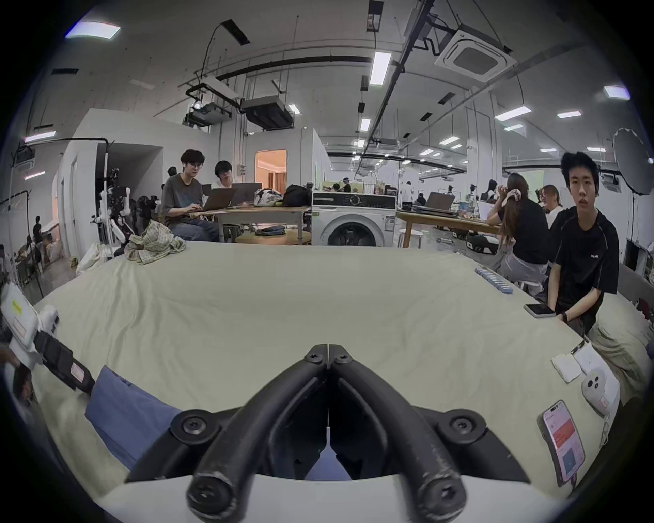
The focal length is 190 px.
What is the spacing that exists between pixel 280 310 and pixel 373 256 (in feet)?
1.72

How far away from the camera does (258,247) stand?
36.87 inches

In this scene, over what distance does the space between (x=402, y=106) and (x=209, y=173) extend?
7.42 m

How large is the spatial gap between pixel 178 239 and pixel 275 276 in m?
0.65

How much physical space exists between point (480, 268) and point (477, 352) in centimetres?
59.3

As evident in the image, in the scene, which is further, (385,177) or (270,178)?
(385,177)

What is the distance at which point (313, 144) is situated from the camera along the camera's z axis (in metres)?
5.34

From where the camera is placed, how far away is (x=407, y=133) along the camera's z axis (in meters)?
6.60

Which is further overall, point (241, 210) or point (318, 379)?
point (241, 210)

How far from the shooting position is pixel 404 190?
6812 millimetres

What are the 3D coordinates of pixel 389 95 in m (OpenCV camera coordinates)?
(1.572, -4.149, 3.500)

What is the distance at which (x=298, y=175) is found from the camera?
562.1cm

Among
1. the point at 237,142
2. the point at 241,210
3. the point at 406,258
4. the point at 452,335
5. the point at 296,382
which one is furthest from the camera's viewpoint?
the point at 237,142

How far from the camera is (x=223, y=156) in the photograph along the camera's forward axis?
4.79 meters

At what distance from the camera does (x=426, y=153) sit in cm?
641.9

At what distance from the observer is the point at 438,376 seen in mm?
233

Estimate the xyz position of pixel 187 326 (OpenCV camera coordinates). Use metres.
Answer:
(-0.285, 0.133, 0.315)

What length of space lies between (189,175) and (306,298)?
5.702ft

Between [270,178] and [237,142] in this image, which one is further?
[270,178]

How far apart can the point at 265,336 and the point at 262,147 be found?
6511 mm

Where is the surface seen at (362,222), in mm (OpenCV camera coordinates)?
(241, -261, 1265)

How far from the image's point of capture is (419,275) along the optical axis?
61.3 cm

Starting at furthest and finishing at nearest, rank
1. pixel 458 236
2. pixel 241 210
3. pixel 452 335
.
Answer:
pixel 458 236
pixel 241 210
pixel 452 335
